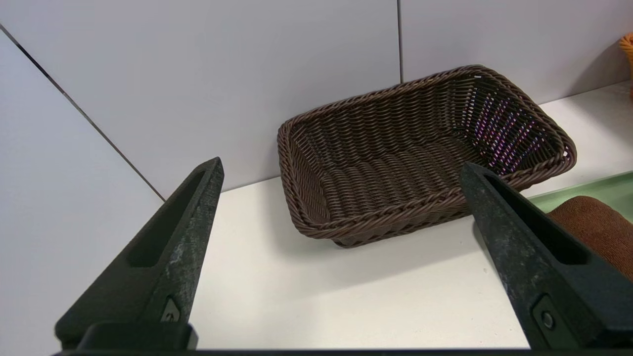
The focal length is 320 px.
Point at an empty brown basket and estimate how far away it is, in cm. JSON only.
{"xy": [395, 208], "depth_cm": 31.0}
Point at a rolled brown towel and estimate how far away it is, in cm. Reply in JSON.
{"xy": [593, 227], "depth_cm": 29.2}
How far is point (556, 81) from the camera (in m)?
0.471
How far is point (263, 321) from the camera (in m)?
0.369
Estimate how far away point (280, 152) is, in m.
0.399
